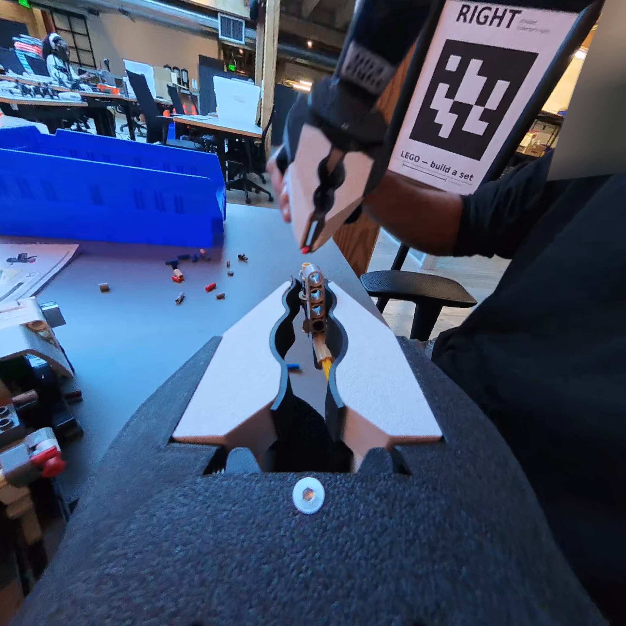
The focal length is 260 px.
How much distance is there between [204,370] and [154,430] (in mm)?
21

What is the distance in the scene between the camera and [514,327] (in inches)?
12.09

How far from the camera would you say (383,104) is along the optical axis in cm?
66.5

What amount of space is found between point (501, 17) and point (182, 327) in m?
0.655

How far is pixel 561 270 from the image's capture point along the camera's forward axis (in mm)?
272

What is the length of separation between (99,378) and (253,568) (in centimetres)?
21.9

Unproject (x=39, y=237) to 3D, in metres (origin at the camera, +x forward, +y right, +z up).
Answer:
(0.344, -0.358, 0.098)

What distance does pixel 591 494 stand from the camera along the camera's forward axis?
206 mm

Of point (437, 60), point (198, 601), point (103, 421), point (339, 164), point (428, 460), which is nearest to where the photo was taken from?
point (198, 601)

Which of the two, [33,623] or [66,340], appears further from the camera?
[66,340]

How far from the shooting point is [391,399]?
0.073 meters

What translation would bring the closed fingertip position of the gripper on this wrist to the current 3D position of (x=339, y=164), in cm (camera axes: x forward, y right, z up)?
(6.1, 2.1, 10.6)

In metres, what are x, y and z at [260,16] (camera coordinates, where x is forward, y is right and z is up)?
(4.888, -0.980, 5.512)

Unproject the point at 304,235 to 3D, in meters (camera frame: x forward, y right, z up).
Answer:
(0.187, -0.006, 0.055)

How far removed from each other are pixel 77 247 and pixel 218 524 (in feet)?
1.350

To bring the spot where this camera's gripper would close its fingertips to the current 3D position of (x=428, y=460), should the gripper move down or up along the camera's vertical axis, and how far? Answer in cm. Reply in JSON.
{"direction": "down", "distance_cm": 4.8}

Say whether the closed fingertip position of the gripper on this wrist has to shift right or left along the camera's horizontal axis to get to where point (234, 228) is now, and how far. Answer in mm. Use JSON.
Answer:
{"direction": "left", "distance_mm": 146}

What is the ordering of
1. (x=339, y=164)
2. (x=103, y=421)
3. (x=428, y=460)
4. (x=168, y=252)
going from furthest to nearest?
(x=168, y=252), (x=339, y=164), (x=103, y=421), (x=428, y=460)

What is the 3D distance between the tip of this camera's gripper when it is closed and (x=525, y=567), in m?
0.128

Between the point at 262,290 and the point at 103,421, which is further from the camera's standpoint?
the point at 262,290

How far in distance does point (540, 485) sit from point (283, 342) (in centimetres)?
29.3

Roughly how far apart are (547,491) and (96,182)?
568mm

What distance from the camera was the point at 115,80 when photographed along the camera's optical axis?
3.703 meters

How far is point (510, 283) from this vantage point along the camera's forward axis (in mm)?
343

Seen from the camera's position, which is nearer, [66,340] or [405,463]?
[405,463]

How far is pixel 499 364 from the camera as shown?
0.305 metres

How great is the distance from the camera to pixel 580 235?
26.5 cm
